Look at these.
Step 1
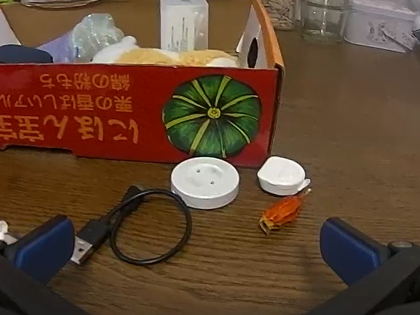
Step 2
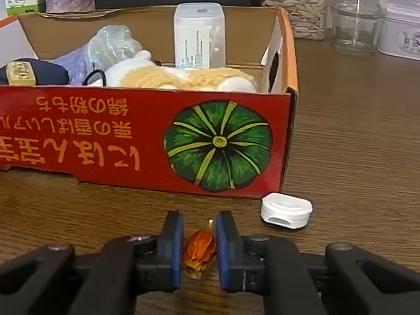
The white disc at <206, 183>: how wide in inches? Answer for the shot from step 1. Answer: 1.6 inches.
